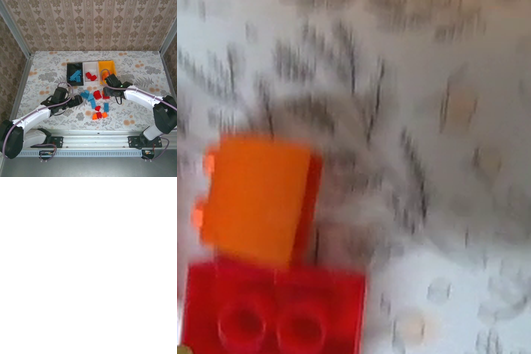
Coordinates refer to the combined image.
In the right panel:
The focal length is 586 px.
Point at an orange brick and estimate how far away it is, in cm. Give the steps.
Location: (261, 199)
Endpoints: (246, 260), (269, 137)
Span in the image = √((269 − 246)² + (260 − 137)²) = 125 px
True span ≈ 3.2 cm
Depth = focal length × true span ÷ span in the image = 586 × 3.2 ÷ 125 = 15.0 cm
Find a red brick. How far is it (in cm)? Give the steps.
Location: (276, 326)
Endpoints: (183, 316), (361, 335)
Span in the image = √((361 − 183)² + (335 − 316)²) = 179 px
True span ≈ 4.8 cm
Depth = focal length × true span ÷ span in the image = 586 × 4.8 ÷ 179 = 15.7 cm
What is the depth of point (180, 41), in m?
0.185
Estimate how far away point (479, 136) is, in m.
0.179
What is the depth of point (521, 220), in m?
0.176
